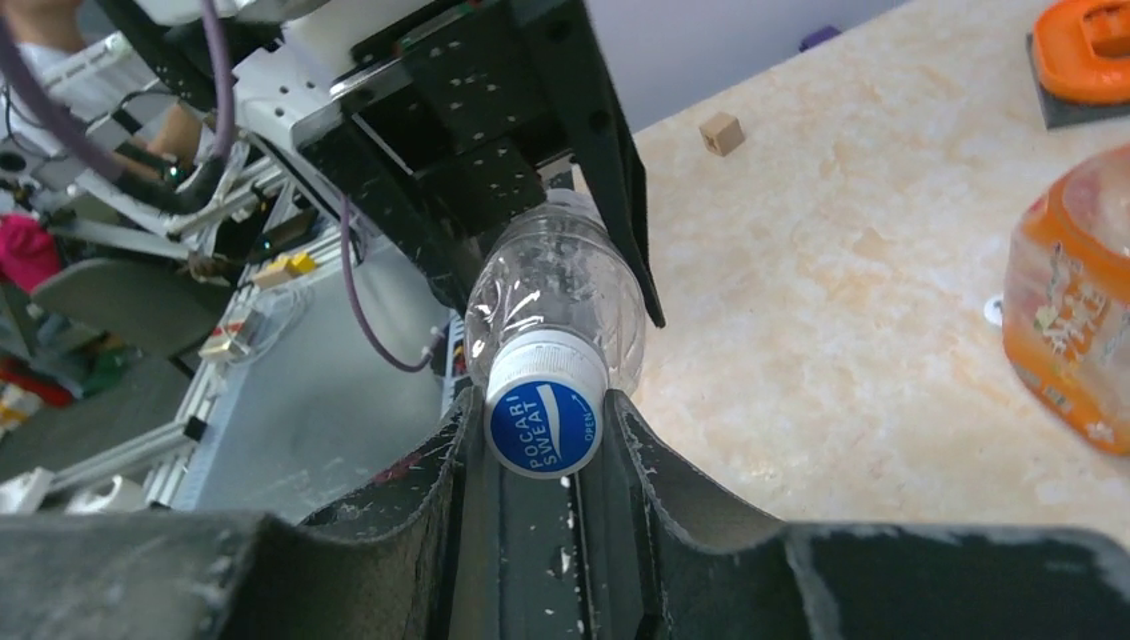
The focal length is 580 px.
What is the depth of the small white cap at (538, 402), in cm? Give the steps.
Real span ≈ 2.6 cm
Endpoints: (487, 396), (599, 410)
Apparent span = √((599 − 487)² + (410 − 396)²) = 113 px
Distance from the camera = focal length × real span / apparent span = 580 × 2.6 / 113 = 13.3 cm
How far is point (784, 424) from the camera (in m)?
0.405
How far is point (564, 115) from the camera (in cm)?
19.2
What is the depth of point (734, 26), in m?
0.707
